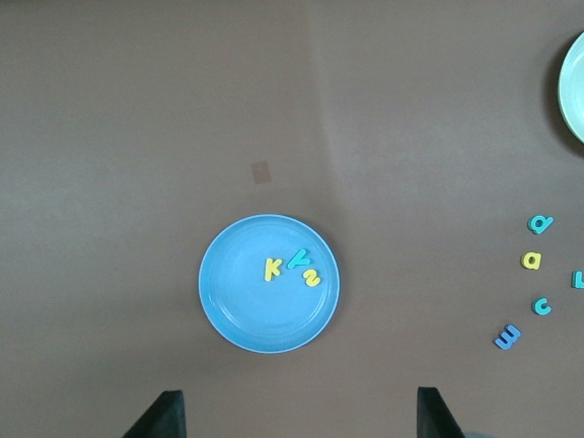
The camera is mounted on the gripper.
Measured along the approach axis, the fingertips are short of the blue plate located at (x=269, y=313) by 40.5 centimeters.
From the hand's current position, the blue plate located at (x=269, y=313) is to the left.
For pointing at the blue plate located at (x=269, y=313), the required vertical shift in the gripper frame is down.
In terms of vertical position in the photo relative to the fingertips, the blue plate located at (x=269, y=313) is further up.
